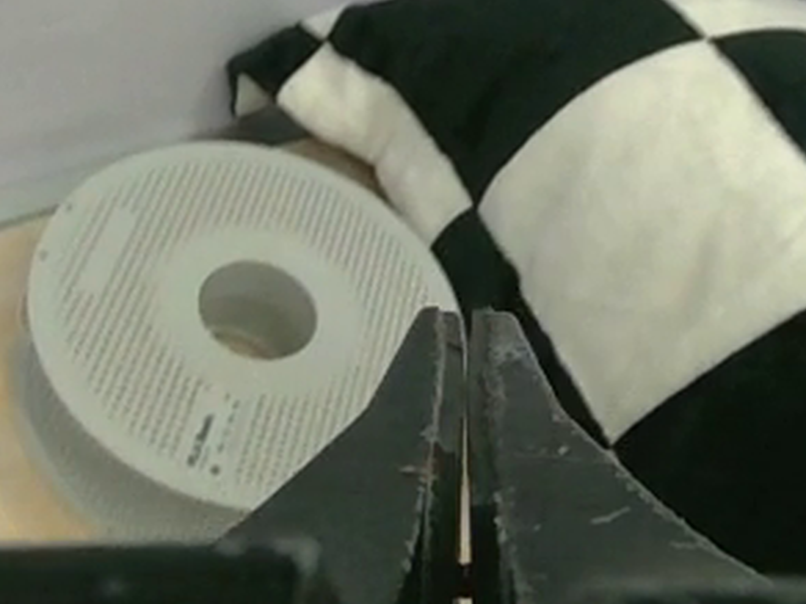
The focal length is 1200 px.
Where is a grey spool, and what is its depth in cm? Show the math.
Pixel: (233, 282)
Edges: (48, 470), (340, 177)
Span in the image = √((340 − 48)² + (470 − 177)²) = 414 px
Actual span ≈ 19.4 cm
Distance = focal length × actual span ÷ span in the image = 1200 × 19.4 ÷ 414 = 56.2 cm
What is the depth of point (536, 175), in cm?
58.9
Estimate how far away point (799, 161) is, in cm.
54.4
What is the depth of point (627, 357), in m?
0.542
